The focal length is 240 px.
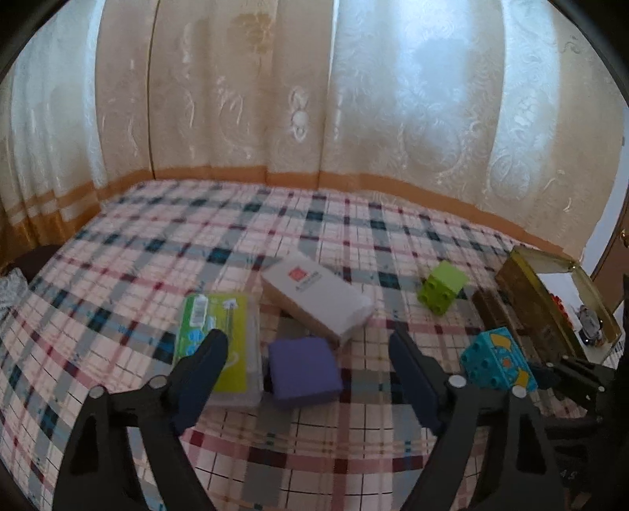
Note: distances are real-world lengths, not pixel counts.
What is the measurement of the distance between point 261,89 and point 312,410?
1.226 ft

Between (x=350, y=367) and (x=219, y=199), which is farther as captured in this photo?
(x=219, y=199)

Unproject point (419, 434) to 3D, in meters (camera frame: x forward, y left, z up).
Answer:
(0.114, -0.071, -0.105)

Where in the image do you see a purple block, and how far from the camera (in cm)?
[303, 374], 12.7 cm

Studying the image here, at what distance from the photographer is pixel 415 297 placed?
21.0 cm

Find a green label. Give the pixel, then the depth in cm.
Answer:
(240,353), 12.5 cm

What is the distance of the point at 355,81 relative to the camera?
240 millimetres

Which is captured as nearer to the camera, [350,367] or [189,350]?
[189,350]

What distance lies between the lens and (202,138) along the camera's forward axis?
0.322 m

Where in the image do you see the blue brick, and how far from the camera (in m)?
[499,362], 0.119 m

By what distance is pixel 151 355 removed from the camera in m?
0.138

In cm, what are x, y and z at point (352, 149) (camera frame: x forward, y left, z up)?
(32.1, -6.6, 17.7)

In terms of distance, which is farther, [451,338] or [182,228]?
[182,228]

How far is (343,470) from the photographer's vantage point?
0.322 ft

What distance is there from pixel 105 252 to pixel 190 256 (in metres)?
0.124

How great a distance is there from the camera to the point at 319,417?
0.407 feet

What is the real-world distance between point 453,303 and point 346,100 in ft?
0.932

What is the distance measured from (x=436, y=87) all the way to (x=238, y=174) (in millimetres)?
346

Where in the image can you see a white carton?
(315,299)

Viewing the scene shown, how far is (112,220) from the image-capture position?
0.865 feet

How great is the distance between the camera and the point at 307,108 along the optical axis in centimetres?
27.9

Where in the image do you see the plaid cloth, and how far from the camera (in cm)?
[157,244], 23.2 cm
